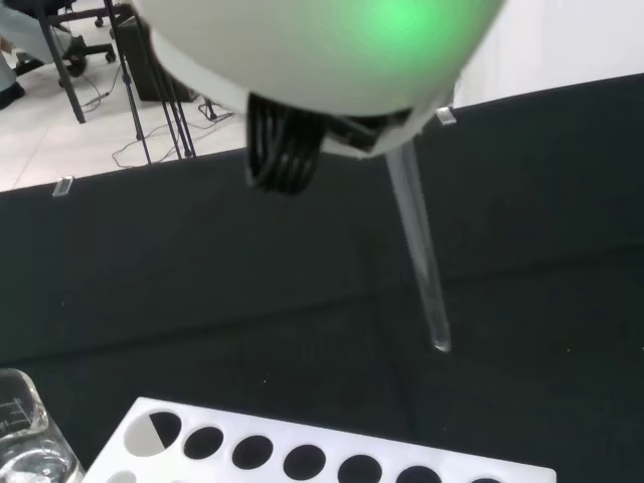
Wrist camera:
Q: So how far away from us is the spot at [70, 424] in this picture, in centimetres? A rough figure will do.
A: 46
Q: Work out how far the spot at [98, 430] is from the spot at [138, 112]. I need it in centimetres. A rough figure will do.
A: 275
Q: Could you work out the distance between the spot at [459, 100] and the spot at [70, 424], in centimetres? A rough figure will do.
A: 121
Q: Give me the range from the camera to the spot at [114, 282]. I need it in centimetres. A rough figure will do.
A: 60
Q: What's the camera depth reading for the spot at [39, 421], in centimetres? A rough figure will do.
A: 35
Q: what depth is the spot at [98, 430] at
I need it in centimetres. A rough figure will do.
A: 46
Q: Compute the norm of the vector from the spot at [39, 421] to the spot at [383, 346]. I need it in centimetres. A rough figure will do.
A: 25
